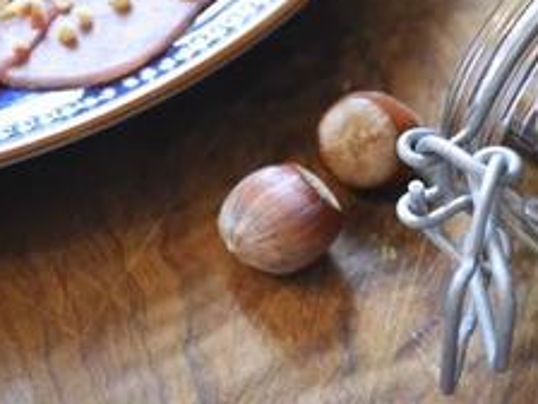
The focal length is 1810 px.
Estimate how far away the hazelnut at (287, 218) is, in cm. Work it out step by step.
Edges: (216, 218), (341, 218)
Real size ~ 2.1 cm
Apparent size = 341 - 216 = 125 px
Distance from the camera = focal length * real size / apparent size = 1810 * 2.1 / 125 = 30.4 cm
